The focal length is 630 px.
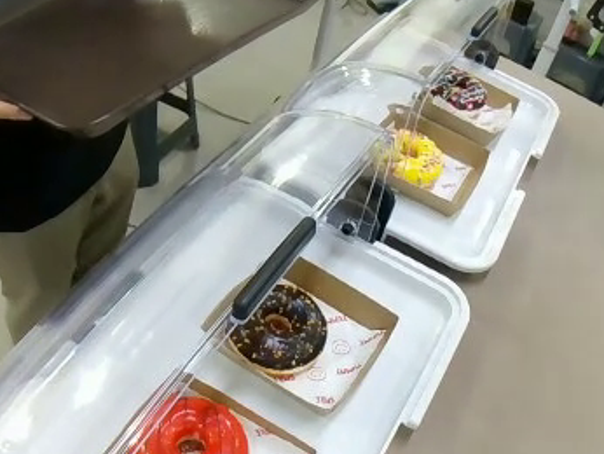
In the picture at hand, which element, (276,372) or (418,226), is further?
(418,226)

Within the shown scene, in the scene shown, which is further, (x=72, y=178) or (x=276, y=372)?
(x=72, y=178)

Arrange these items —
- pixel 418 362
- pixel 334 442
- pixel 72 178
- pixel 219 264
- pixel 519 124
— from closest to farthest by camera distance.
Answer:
1. pixel 219 264
2. pixel 334 442
3. pixel 418 362
4. pixel 72 178
5. pixel 519 124

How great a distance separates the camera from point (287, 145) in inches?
20.12

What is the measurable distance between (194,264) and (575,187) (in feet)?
2.126

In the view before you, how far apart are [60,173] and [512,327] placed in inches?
22.74

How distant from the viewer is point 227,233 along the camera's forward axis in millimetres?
428

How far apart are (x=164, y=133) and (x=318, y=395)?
169.1cm

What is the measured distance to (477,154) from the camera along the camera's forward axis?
81.3 cm

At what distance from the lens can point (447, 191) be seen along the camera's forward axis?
0.778 metres

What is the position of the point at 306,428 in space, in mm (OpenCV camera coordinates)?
(3, 174, 527)

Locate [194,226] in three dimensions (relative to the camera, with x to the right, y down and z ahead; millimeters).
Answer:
(-76, -2, 445)

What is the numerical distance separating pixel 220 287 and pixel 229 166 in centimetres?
14.9

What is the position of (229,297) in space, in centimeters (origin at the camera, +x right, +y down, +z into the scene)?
(-4.5, 4.3, 38.4)

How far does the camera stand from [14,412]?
1.121 feet

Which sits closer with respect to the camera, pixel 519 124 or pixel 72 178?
pixel 72 178

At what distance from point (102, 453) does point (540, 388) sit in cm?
46.0

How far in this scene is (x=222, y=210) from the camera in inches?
17.90

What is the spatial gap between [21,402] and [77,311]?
7.2 cm

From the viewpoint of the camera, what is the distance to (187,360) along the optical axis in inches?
13.93

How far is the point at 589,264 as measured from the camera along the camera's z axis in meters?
0.749

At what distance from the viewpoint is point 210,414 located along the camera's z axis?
491 millimetres

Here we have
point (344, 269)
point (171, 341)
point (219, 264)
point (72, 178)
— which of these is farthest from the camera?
point (72, 178)
